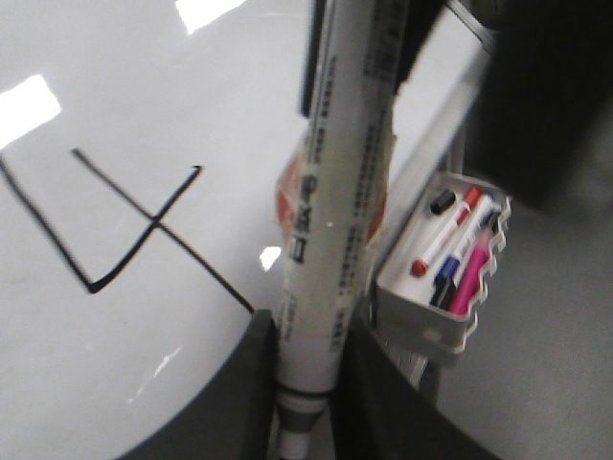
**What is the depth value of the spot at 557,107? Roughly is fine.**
Looks like 75 millimeters.

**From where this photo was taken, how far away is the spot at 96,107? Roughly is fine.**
Its depth is about 210 millimeters.

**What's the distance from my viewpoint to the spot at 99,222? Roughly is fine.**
189 millimeters.

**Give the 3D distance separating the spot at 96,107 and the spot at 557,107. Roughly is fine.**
The distance is about 191 millimeters.

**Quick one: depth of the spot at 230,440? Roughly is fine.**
It's roughly 65 millimeters from the lens.

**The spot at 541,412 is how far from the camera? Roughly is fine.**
About 1150 millimeters.

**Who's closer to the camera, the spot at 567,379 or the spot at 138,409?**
The spot at 138,409 is closer to the camera.

